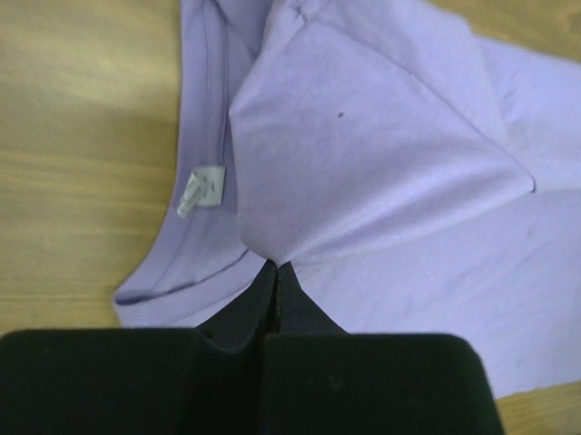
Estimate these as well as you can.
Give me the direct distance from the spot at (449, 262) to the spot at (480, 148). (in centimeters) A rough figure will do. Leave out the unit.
11
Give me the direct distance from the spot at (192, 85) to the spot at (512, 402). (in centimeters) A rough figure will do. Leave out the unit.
48
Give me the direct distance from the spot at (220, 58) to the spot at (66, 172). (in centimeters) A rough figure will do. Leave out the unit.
10
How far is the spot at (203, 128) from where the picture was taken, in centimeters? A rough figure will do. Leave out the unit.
21
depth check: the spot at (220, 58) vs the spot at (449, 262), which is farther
spot at (449, 262)
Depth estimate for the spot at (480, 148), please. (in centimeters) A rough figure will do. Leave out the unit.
24
